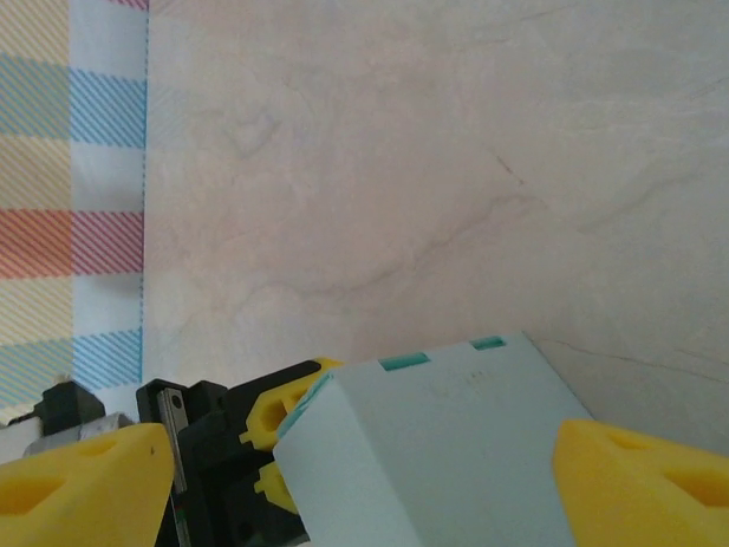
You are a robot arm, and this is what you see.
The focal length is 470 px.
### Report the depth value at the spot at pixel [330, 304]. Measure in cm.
29.4 cm.

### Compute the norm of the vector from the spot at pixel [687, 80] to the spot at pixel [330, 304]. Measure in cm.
20.8 cm.

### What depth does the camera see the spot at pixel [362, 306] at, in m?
0.271 m.

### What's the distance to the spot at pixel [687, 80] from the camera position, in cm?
14.6 cm.

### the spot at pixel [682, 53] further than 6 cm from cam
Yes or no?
Yes.

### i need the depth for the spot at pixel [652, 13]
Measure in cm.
15.2 cm.

